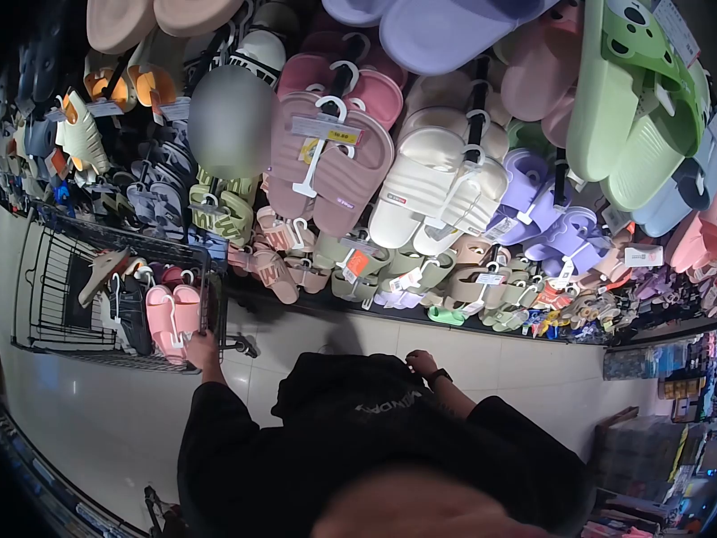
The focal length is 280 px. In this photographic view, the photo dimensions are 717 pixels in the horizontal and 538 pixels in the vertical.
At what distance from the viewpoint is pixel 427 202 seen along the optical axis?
41.3 cm

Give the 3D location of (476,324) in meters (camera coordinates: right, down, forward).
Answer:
(0.702, 0.337, 1.512)

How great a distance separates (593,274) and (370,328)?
3.794ft

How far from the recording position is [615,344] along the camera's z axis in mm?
1520

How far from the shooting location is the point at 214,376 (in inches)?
20.74

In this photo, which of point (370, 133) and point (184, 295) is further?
point (184, 295)

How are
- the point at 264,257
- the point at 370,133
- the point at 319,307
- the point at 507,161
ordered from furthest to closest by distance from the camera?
the point at 319,307 → the point at 264,257 → the point at 507,161 → the point at 370,133

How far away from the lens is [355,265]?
2.432 ft

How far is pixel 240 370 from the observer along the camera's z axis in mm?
1320

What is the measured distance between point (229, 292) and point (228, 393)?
0.883 metres

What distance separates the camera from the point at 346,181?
0.374 metres

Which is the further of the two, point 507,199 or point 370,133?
point 507,199

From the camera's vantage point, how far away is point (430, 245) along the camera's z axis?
54.8 cm

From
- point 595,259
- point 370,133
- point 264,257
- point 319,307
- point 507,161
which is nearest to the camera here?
point 370,133

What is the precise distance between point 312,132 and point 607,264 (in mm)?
785

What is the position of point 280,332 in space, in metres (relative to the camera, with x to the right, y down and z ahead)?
(-0.407, 0.329, 1.360)

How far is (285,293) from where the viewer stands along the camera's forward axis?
1.057 m

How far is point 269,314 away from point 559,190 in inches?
52.20

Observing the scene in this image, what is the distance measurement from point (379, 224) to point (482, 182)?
0.202 metres

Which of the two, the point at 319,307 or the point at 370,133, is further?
the point at 319,307

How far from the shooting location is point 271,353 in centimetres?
131.5

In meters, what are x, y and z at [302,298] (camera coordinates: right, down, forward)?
(-0.265, 0.141, 1.284)

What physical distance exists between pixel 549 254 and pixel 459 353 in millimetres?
1165
